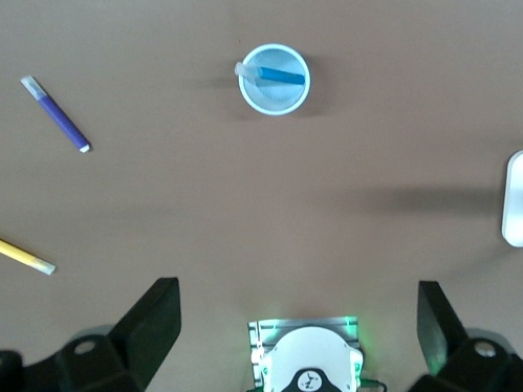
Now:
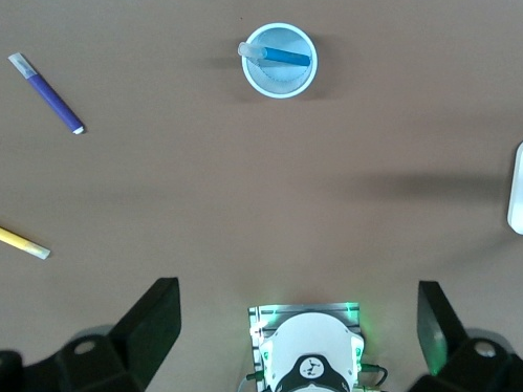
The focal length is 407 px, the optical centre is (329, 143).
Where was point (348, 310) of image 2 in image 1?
[347, 325]
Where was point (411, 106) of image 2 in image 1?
[403, 121]
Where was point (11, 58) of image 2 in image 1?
[23, 80]
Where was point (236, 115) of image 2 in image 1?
[235, 133]
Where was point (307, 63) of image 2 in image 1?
[302, 82]
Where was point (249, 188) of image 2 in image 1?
[248, 203]
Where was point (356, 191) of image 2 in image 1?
[352, 205]
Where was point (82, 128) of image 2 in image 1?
[88, 146]
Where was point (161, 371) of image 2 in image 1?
[162, 388]
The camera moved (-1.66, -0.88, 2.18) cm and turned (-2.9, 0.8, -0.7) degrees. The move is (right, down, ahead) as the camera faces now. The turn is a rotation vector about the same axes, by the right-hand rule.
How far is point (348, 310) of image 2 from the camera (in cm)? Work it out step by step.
In image 1: (347, 325)
Lens distortion: small
Without the rotation = (347, 325) rotated by (2.9, -0.8, 0.7) degrees = (339, 301)
Shift in x = 339 - 348 = -9 px, too small to triangulate
Depth by eye ≈ 72.8 cm
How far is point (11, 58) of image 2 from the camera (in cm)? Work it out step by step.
In image 1: (23, 80)
Lens distortion: small
Without the rotation = (23, 80) rotated by (2.9, -0.8, 0.7) degrees = (12, 54)
Shift in y = 54 - 58 = -4 px, too small to triangulate
Depth by eye ≈ 55.6 cm
